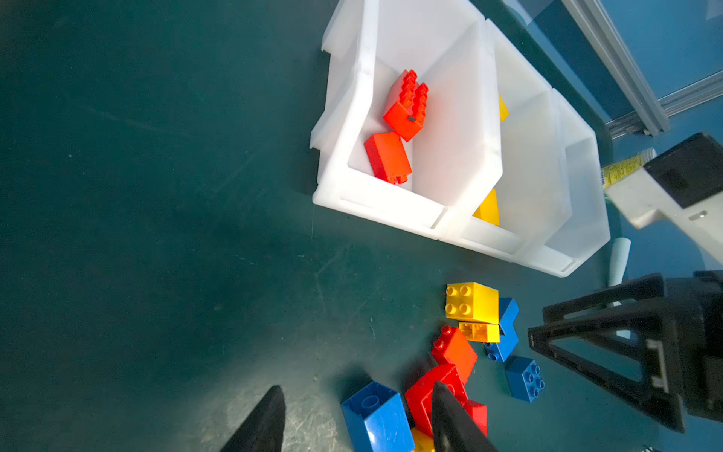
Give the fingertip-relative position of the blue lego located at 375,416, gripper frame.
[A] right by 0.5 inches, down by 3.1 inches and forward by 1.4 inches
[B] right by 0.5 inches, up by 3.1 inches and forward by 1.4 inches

[A]

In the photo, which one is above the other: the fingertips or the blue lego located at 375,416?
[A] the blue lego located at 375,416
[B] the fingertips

[B]

